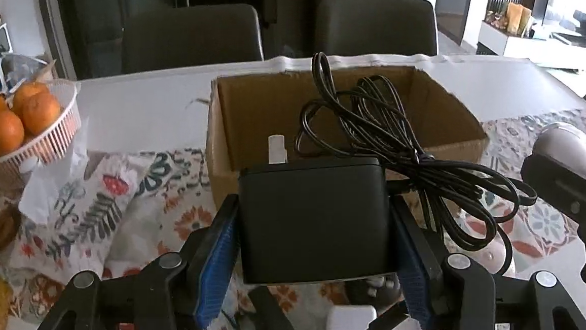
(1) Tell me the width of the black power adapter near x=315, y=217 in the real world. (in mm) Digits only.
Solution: 50
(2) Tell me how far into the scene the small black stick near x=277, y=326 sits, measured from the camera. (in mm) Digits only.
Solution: 224
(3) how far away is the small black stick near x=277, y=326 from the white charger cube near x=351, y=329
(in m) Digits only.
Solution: 0.063
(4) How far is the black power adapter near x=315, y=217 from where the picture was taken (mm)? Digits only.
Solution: 98
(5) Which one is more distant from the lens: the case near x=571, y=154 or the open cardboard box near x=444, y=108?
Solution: open cardboard box
